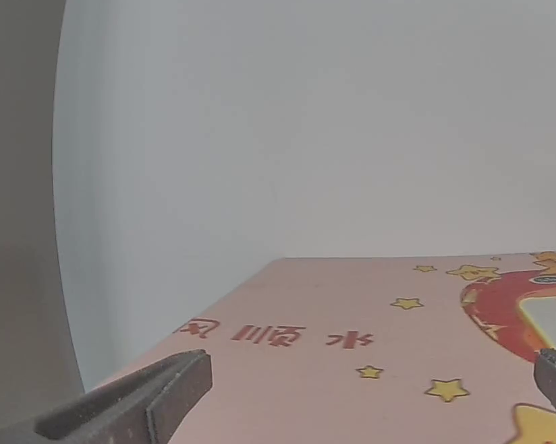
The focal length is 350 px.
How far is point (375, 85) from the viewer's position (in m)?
0.60

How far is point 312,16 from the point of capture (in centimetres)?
61.9

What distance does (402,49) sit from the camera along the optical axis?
57.9 centimetres

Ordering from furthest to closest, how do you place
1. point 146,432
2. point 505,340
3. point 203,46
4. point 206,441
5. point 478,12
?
point 203,46
point 478,12
point 505,340
point 206,441
point 146,432

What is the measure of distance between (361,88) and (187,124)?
35.2cm

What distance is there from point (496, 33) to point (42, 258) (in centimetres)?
90.4

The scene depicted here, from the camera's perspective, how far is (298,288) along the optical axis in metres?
0.51

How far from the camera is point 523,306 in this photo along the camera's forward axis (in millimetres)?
330

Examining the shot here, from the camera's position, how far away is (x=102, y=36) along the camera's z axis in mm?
761

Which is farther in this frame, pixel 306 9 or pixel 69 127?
pixel 69 127

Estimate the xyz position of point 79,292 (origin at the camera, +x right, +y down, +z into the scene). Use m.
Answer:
(-0.492, 0.177, 0.855)

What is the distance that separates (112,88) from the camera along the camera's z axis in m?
0.76

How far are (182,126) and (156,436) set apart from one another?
0.70 metres

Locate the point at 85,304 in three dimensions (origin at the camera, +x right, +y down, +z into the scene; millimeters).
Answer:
(-477, 206, 854)

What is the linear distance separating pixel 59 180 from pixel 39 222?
0.30 meters

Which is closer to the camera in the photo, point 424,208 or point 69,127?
point 424,208

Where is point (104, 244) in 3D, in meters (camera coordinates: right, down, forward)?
(-0.399, 0.056, 0.812)

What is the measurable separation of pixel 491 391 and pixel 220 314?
0.30 metres

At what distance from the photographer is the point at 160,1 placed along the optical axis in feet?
2.32

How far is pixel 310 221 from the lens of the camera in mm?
666

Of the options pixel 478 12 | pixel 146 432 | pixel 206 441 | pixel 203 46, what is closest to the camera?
pixel 146 432

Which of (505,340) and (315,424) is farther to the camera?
(505,340)

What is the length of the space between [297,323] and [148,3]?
2.464 ft
